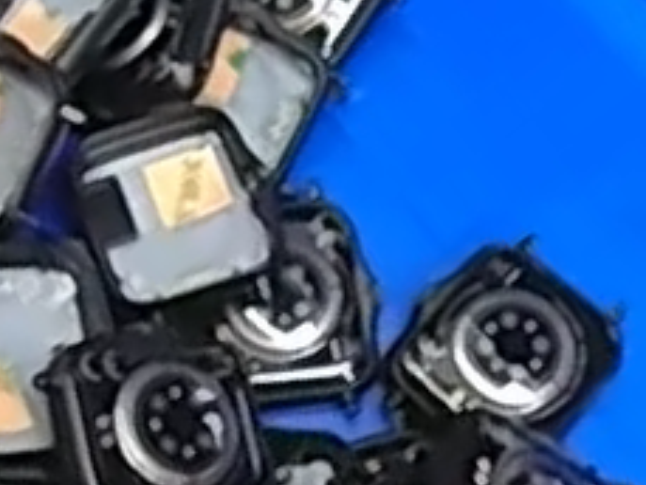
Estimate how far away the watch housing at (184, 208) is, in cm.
34.5
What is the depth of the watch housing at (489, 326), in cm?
34.3
